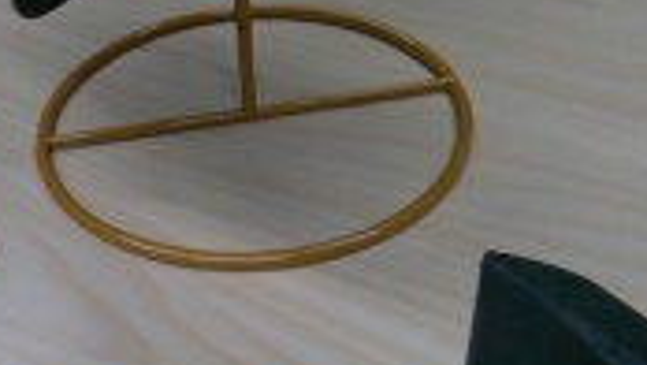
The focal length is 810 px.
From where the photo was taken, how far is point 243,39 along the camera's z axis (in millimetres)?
289

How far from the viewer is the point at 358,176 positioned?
286mm

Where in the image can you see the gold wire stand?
[254,132]

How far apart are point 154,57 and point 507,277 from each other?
269mm

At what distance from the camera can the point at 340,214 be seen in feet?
0.890

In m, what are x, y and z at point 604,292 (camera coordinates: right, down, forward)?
(0.030, 0.012, 0.096)

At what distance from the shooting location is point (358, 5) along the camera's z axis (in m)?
0.377

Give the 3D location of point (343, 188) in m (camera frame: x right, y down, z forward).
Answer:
(0.006, 0.002, 0.281)

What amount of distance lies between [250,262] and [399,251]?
4.6 cm

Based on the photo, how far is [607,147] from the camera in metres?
0.302

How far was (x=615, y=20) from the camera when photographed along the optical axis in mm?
366

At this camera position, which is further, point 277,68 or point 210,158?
point 277,68

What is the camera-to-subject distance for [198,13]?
0.364m

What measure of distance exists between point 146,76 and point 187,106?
30 mm

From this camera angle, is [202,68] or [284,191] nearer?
[284,191]

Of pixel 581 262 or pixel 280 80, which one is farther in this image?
pixel 280 80

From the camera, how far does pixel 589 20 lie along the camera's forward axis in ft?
1.202

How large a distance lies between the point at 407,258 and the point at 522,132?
0.254 ft
